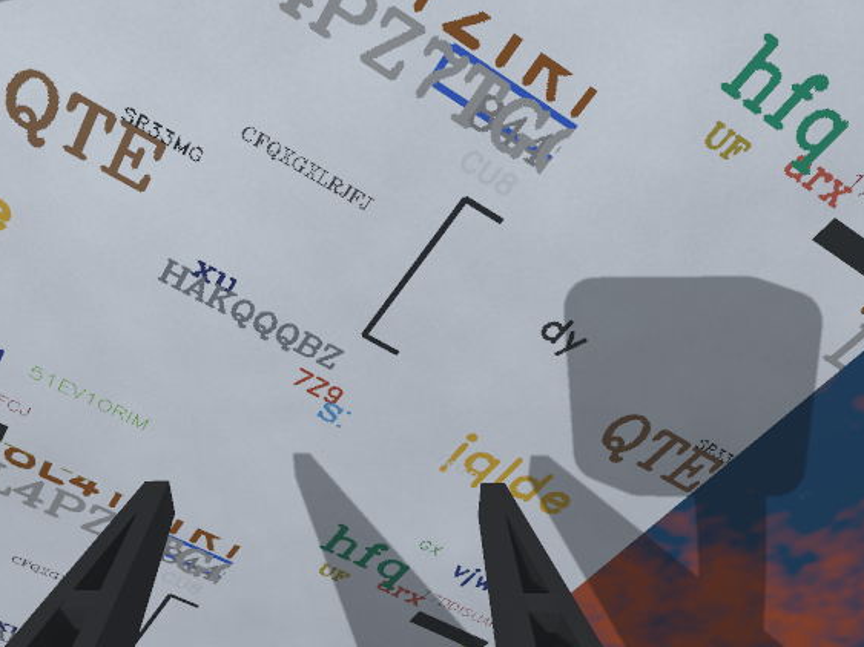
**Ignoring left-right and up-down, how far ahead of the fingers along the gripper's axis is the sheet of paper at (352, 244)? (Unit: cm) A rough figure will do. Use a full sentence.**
Measured along the approach axis, the fingertips are short of the sheet of paper by 4 centimeters.

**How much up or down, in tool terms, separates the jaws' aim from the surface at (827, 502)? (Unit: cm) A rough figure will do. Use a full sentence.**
The up/down move of the end effector in its own frame that lines it up with the surface at (827, 502) is 4 centimeters down.

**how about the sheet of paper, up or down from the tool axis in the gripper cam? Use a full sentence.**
To aim directly at the sheet of paper, the end effector must shift, in its own camera frame, up.

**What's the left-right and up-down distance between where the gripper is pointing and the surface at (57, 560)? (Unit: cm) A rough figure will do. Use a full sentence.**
The sideways and vertical offset from the gripper's axis to the surface at (57, 560) is 8 centimeters to the left and 7 centimeters down.

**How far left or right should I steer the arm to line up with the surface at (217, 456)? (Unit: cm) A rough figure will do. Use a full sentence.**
The off-center distance of the surface at (217, 456) from the gripper centerline is 3 centimeters to the left.

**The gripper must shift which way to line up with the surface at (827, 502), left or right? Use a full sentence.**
Aligning the TCP with the surface at (827, 502) requires a shift to the right.

